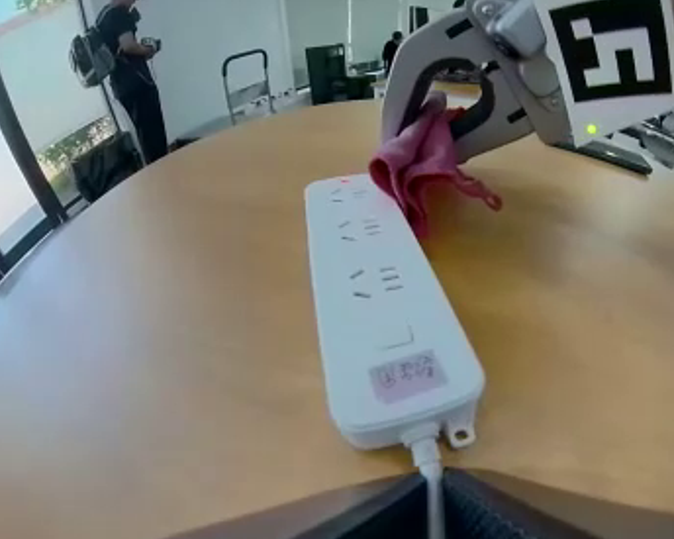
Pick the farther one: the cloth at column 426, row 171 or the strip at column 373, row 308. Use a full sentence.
Between the cloth at column 426, row 171 and the strip at column 373, row 308, the one lying at greater depth is the cloth.
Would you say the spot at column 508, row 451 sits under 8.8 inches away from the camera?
Yes
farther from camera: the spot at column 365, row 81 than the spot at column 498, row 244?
Yes
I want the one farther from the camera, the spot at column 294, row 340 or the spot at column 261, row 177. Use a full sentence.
Between the spot at column 294, row 340 and the spot at column 261, row 177, the greater distance from the camera belongs to the spot at column 261, row 177.
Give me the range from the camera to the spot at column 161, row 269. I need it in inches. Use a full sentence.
From where the picture was taken, the spot at column 161, row 269 is about 9.5 inches away.
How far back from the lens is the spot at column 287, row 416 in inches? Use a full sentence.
In this image, the depth of the spot at column 287, row 416 is roughly 5.2 inches.
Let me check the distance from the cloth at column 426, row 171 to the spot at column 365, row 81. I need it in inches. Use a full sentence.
In the real scene, the cloth at column 426, row 171 and the spot at column 365, row 81 are separated by 185.5 inches, point to point.
